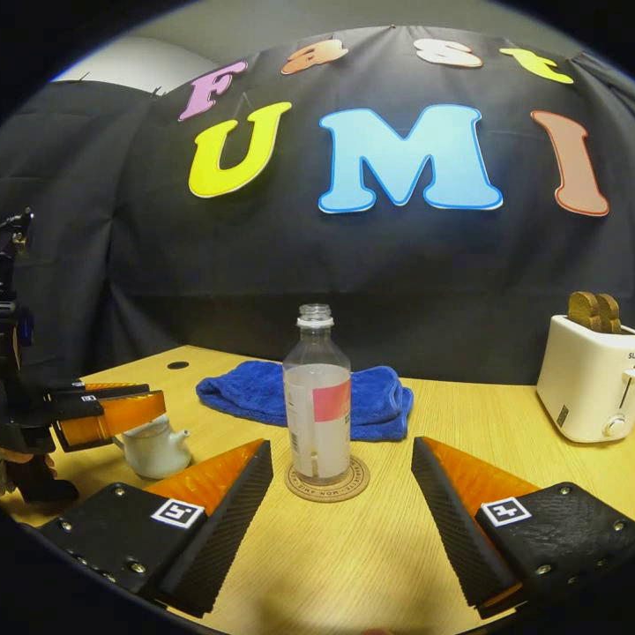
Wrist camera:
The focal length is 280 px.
If the wrist camera were aimed at the white ceramic teapot, which way should it pan to aim at the bottle at (317, 367), right or left?
A. left B. right
B
To list the bottle at (317, 367) after the white ceramic teapot when naming things across the image from one edge to the other, which edge, right or left, do you begin at?
A. left B. right
A
